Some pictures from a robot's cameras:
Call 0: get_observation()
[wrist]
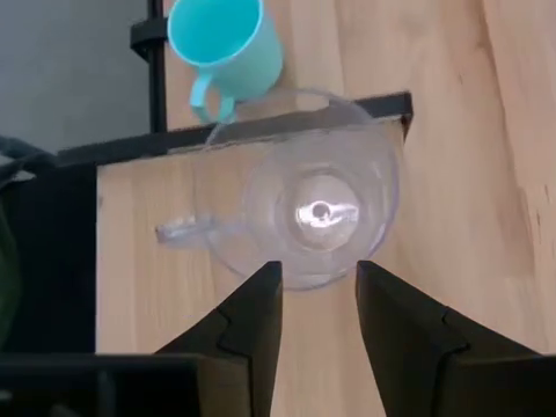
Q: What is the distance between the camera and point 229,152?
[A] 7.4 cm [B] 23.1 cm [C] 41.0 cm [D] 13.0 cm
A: [B]
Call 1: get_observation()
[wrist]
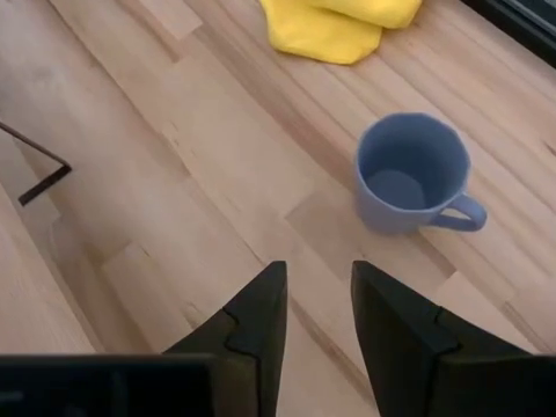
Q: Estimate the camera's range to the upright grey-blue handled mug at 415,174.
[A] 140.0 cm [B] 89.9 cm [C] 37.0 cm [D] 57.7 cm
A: [C]
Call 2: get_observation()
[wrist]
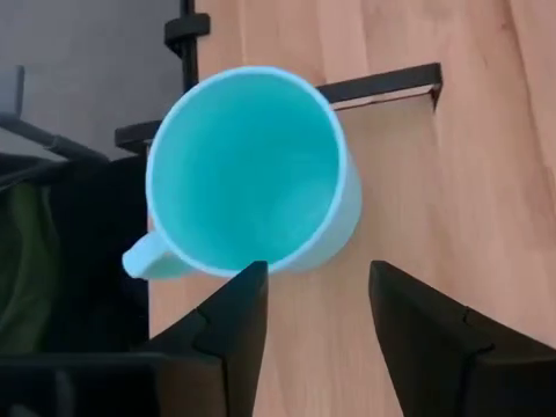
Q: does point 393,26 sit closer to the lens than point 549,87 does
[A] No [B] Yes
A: [A]
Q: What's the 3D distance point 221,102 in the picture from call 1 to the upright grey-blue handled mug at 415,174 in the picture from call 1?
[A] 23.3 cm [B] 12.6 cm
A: [A]
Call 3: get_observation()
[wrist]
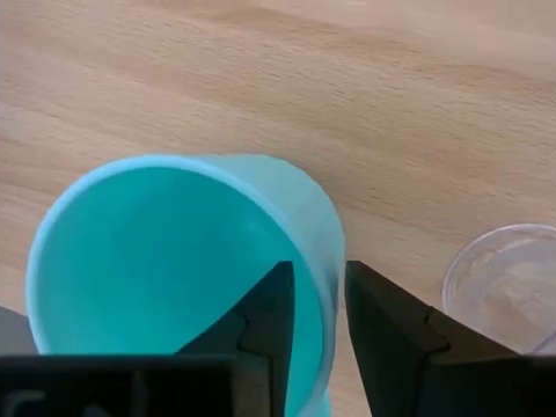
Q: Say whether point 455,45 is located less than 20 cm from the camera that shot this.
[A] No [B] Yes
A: [B]
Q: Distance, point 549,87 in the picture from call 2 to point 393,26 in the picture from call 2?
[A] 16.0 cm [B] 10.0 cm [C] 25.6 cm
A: [A]
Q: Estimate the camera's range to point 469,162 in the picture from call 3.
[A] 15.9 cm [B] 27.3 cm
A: [A]
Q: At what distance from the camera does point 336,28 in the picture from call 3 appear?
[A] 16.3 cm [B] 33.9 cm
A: [A]
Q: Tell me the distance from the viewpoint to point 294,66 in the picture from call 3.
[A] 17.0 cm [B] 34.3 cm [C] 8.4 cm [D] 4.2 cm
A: [A]
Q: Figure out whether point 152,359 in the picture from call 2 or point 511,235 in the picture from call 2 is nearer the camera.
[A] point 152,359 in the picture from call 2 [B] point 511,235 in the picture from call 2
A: [A]
